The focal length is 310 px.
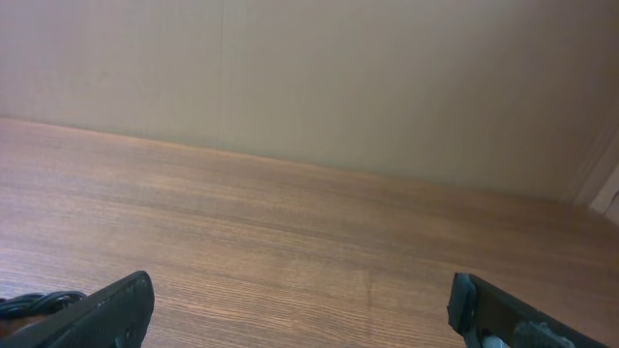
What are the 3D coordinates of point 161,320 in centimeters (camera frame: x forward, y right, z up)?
(28.0, -13.1, -13.2)

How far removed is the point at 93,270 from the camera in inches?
12.63

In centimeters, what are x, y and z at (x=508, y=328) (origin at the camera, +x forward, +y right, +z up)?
(7.1, 4.7, -3.6)

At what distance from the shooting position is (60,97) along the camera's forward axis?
63.1 cm

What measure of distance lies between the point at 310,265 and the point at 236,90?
37.4 centimetres

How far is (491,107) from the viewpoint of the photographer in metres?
0.564

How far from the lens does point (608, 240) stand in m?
0.506

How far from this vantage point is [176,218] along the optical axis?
41.7 centimetres

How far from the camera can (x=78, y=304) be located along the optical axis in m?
0.069

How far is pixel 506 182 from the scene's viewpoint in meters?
0.619

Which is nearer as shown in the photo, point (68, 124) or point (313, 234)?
point (313, 234)

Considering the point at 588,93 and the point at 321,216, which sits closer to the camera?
the point at 321,216

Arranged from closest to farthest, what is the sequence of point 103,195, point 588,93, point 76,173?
point 103,195
point 76,173
point 588,93

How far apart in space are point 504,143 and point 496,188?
0.094m

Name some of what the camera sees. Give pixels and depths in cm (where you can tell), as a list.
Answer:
- cables [35, 304]
- beige wall [309, 78]: 57.3 cm

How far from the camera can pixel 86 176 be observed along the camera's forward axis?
48.4 cm

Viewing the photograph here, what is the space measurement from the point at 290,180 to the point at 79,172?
336mm

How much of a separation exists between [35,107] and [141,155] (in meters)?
0.290
